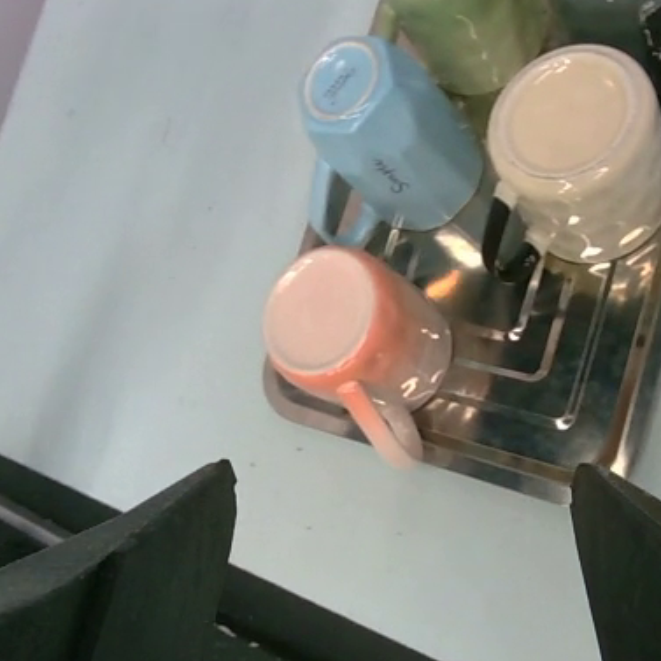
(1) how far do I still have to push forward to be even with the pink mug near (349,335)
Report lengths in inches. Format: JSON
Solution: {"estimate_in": 6.8}
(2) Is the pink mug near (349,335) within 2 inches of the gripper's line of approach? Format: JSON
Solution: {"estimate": false}
